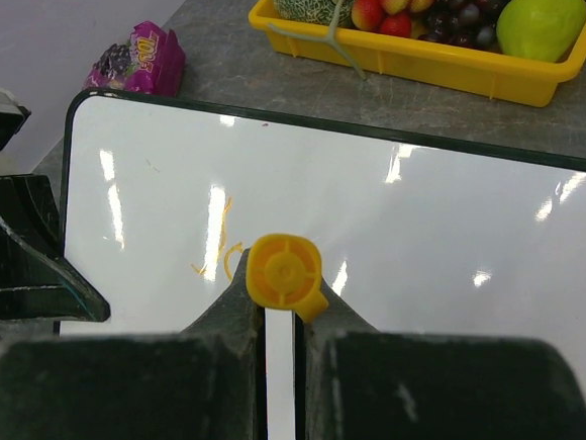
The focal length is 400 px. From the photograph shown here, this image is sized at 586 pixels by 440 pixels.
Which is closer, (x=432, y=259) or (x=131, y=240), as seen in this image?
(x=432, y=259)

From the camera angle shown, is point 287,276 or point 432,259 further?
point 432,259

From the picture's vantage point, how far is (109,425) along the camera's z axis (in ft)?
0.096

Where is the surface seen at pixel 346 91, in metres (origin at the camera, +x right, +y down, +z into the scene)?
(0.064, -0.155, 0.474)

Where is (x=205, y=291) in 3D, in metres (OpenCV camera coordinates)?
(-0.053, 0.044, 0.242)

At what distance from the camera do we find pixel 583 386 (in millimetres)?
31

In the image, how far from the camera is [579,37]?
0.340 metres

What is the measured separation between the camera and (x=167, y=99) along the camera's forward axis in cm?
23.3

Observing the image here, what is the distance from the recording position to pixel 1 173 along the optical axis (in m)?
0.290

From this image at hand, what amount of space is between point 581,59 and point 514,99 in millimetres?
66

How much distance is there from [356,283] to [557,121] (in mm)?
305

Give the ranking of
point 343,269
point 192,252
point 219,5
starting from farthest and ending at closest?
point 219,5, point 192,252, point 343,269

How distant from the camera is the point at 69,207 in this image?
0.266 m

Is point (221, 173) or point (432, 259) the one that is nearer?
point (432, 259)

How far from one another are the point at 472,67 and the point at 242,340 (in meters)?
0.384

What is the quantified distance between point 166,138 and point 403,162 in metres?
0.139

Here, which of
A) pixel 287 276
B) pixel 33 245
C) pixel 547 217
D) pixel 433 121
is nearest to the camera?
pixel 287 276

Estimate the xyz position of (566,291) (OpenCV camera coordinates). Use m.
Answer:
(0.123, 0.032, 0.178)

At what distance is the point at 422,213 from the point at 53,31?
666 mm

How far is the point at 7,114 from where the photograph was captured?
26.8 cm

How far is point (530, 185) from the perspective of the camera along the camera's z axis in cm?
17.7

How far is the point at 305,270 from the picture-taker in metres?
0.086

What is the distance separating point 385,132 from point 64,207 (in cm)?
21.7
